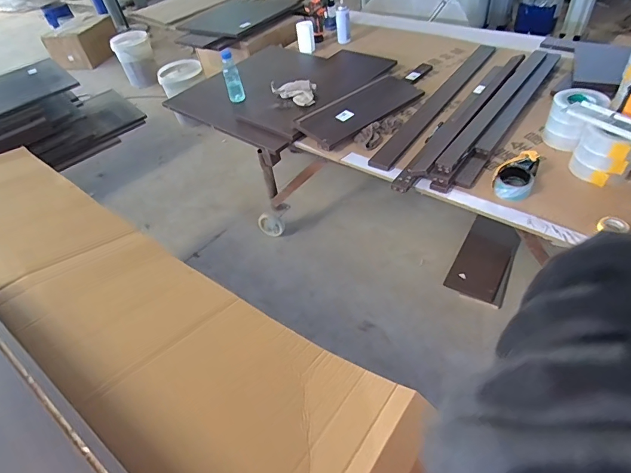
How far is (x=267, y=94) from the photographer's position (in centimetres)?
172.3

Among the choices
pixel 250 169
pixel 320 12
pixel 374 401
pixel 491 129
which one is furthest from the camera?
pixel 250 169

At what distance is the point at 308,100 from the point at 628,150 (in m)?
1.062

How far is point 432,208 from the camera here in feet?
6.426

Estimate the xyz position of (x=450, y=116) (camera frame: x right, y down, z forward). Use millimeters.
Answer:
(489, -437, 1441)

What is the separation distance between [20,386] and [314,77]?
5.899 ft

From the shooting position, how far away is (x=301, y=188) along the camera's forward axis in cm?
218.0

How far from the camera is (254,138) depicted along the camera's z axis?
5.053ft

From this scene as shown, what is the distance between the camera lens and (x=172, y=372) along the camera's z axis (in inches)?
29.02

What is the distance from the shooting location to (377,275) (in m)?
1.783

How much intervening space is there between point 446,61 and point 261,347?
5.360 feet

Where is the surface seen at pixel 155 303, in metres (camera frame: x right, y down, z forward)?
(-0.356, 0.148, 0.884)

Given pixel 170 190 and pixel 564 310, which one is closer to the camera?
pixel 564 310

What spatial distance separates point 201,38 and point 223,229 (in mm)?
1108

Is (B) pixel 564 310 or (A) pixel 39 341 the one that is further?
(A) pixel 39 341

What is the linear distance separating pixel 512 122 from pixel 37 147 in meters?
2.491

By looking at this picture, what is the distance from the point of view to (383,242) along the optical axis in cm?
190.7

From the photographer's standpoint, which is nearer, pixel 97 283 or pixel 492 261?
pixel 97 283

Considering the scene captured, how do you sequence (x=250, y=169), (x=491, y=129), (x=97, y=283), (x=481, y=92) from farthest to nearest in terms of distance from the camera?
(x=250, y=169) > (x=481, y=92) > (x=491, y=129) > (x=97, y=283)

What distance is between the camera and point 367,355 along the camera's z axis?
1.570 metres

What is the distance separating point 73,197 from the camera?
1246 mm

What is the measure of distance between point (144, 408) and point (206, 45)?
84.23 inches

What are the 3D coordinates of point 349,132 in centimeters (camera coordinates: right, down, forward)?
(12.4, -37.7, 143.5)
